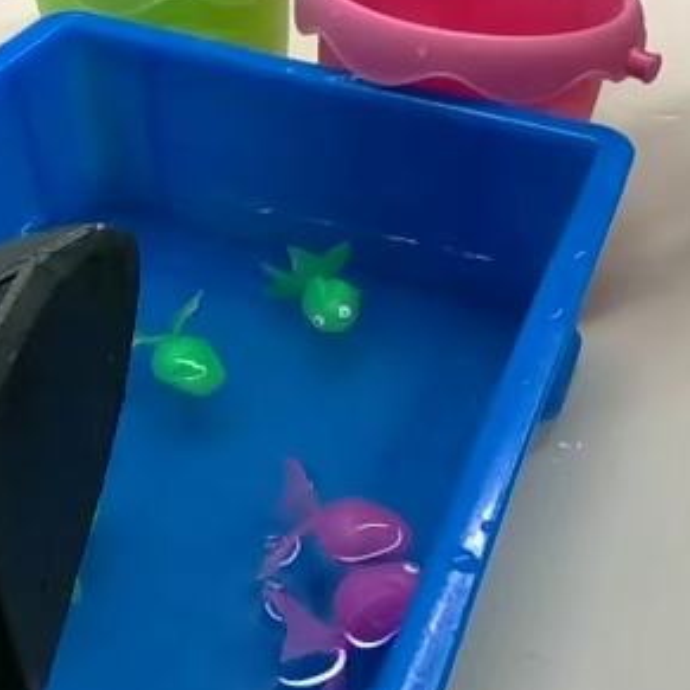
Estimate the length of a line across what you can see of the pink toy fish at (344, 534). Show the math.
True size ~ 2.9 cm
Opposite edges: (298, 523), (406, 549)
Size in pixels = sqrt((406 - 298)**2 + (549 - 523)**2) = 111 px
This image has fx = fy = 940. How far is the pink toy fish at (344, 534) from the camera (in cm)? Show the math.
Depth = focal length * true size / size in pixels = 940 * 2.9 / 111 = 24.6 cm
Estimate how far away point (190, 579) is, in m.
0.227
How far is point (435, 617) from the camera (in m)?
0.159
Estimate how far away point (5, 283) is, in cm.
7.1
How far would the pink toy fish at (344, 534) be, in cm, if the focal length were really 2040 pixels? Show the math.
Depth = focal length * true size / size in pixels = 2040 * 2.9 / 111 = 53.3 cm
